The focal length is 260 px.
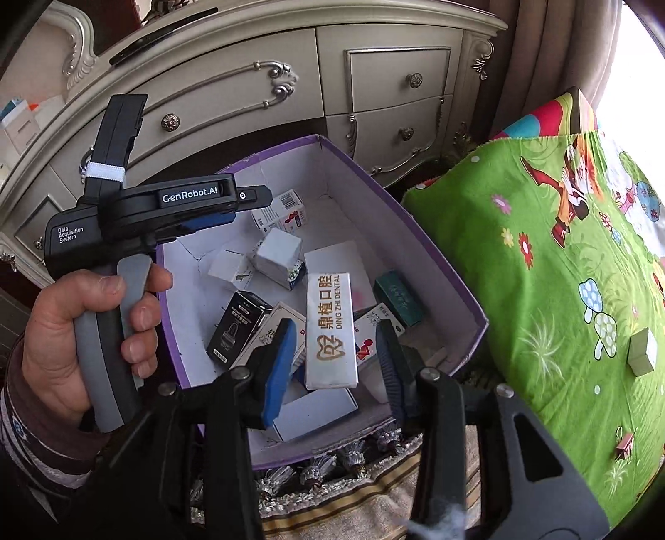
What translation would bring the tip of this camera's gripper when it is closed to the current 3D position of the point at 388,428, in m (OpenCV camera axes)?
(0.041, 0.102, 0.041)

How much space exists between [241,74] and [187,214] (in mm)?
261

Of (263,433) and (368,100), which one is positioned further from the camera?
(368,100)

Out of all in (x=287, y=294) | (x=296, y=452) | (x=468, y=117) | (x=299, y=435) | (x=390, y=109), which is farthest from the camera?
(x=468, y=117)

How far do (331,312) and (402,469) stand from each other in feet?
0.405

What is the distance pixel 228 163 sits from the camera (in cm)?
38.0

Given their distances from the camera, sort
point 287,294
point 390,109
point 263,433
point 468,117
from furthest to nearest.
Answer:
point 468,117, point 390,109, point 287,294, point 263,433

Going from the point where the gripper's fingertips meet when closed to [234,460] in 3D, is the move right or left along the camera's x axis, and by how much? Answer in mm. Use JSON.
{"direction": "left", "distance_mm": 25}

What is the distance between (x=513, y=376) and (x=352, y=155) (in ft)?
1.320

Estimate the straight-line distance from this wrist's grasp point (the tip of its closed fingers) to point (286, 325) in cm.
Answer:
3.2

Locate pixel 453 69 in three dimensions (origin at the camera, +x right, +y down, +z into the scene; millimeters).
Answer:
(219, -354, 345)

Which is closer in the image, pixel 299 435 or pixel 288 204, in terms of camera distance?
pixel 299 435

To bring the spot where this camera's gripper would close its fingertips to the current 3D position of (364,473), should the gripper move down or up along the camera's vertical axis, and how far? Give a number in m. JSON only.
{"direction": "down", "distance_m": 0.109}

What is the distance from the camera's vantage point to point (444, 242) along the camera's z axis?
22.0 cm

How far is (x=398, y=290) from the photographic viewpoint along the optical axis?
27.8 cm

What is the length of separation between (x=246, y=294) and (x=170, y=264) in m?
0.102

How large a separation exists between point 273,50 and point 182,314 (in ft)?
1.110

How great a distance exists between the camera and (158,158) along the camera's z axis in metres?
0.304

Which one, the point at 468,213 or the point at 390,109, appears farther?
the point at 390,109

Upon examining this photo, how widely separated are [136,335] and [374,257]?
28.5cm

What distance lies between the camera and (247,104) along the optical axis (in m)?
0.303

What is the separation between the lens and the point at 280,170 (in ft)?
1.080

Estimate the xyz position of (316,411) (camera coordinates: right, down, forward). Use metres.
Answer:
(-0.019, 0.147, 0.213)

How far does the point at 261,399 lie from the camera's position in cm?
6.8

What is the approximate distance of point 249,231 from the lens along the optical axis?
0.374 metres

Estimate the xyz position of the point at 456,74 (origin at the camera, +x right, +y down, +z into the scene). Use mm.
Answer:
(230, -353, 357)

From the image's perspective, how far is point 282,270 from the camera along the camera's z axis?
0.957 feet
